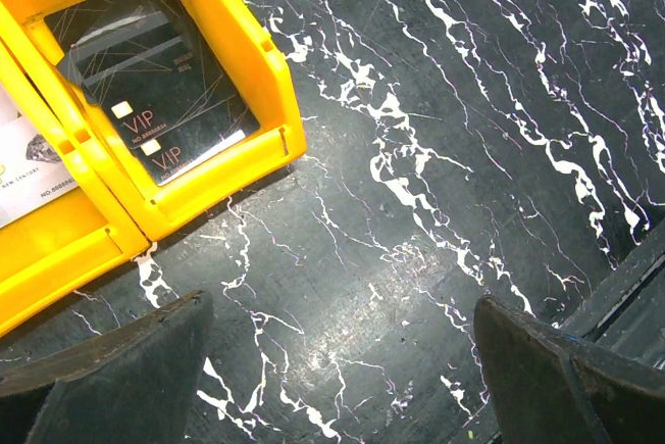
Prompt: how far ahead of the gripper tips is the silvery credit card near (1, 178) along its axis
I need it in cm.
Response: 12.8 cm.

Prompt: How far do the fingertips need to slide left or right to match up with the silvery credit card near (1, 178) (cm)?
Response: 21.7 cm to the left.

